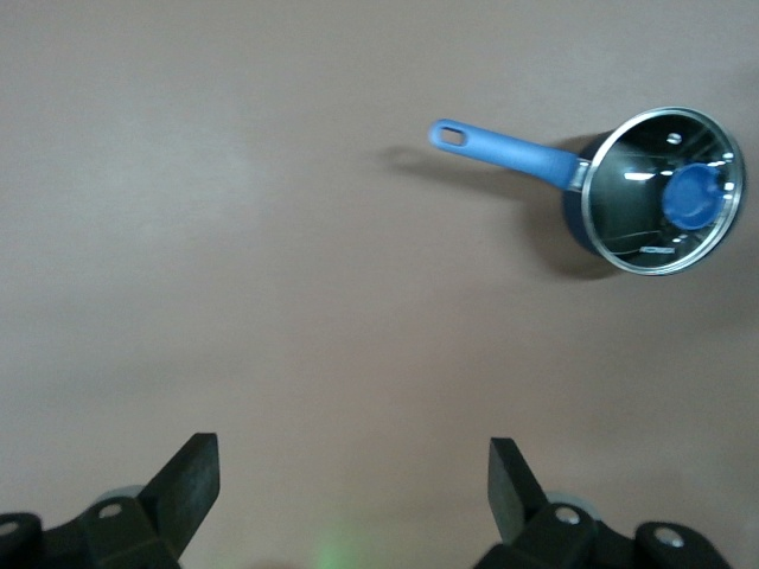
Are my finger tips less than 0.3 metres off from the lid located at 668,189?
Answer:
No.
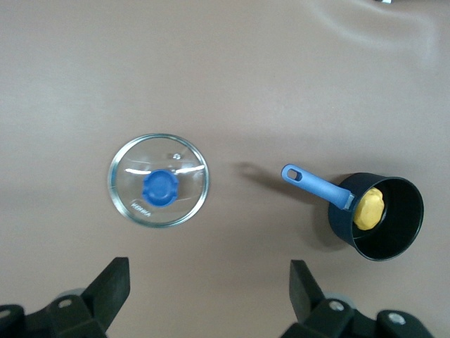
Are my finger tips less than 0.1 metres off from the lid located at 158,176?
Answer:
No.
